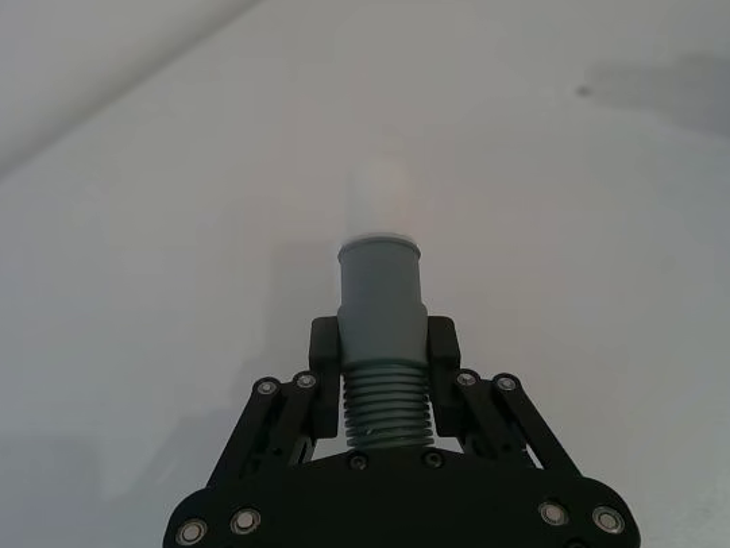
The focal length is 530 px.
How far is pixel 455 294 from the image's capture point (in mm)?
221

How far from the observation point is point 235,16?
33.3 centimetres

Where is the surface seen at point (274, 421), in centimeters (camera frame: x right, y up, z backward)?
(-2.3, -3.8, -13.8)

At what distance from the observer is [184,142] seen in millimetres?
287

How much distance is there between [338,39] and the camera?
30.7cm

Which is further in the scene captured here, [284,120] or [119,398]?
[284,120]

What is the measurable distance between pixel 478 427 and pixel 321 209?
0.150 m

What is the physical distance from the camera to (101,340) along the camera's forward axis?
0.771 ft

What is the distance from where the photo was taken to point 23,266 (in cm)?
25.5

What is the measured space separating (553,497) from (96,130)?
297 mm

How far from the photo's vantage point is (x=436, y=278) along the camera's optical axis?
0.226 m

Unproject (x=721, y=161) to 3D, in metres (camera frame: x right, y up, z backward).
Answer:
(0.159, 0.050, -0.234)

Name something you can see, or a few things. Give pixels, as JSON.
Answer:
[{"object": "white spigot", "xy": [382, 195]}]

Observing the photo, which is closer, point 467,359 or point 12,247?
point 467,359

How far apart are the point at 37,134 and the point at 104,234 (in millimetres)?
86

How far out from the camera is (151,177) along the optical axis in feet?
0.908

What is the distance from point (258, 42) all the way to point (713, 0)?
252mm

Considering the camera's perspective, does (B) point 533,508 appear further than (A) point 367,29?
No
